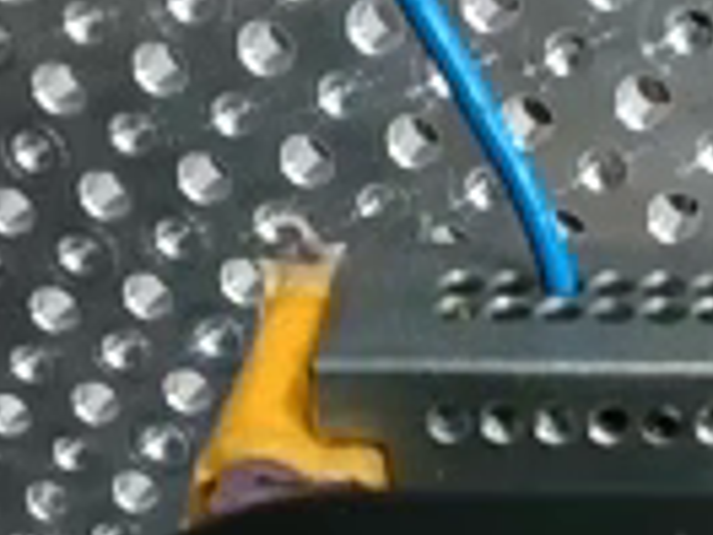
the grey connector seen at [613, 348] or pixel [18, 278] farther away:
Pixel [18, 278].
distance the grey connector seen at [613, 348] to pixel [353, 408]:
2cm.
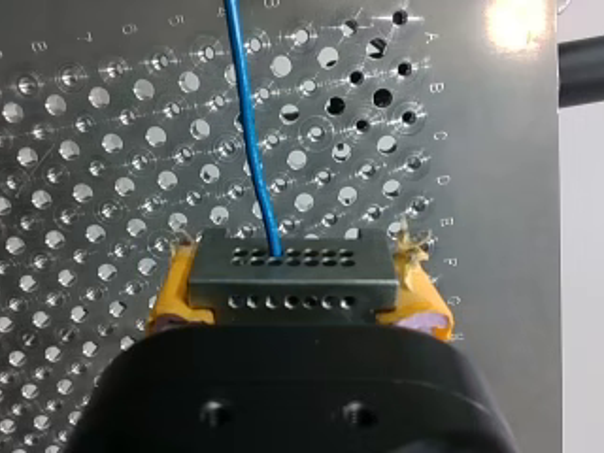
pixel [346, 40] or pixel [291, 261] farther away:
Pixel [346, 40].
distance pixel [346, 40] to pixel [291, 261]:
14cm.
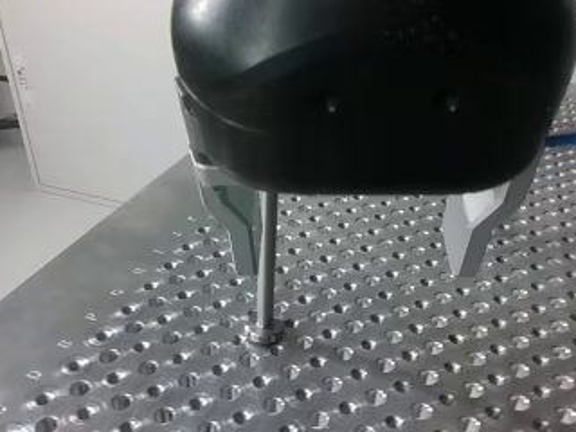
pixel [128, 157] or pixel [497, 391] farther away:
Pixel [128, 157].
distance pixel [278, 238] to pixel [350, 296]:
7cm.
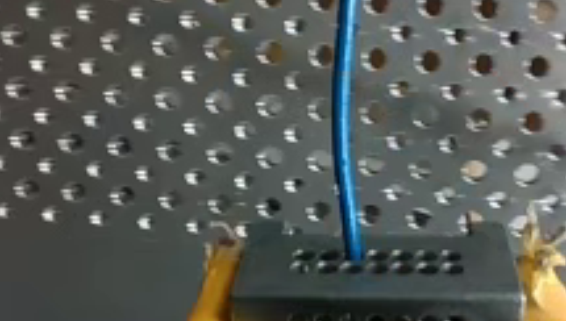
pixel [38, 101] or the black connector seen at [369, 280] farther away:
Pixel [38, 101].
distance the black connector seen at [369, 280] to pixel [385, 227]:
20cm.
